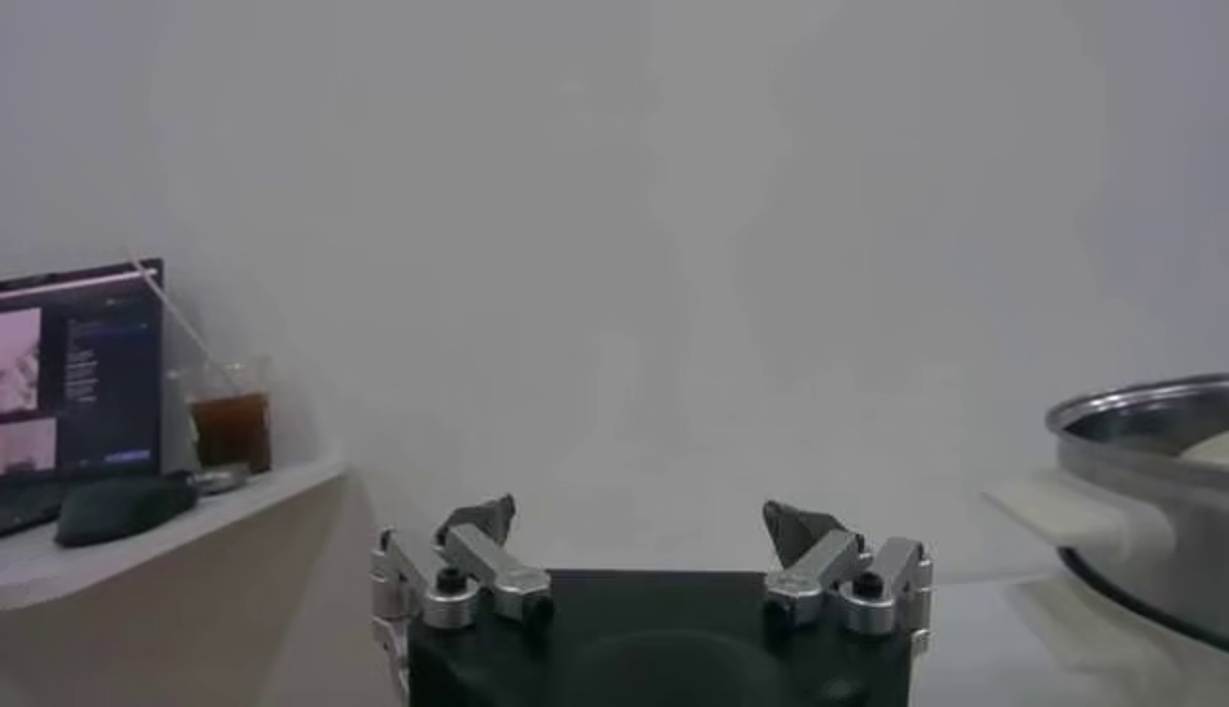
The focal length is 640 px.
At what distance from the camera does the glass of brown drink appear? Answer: approximately 25.9 in
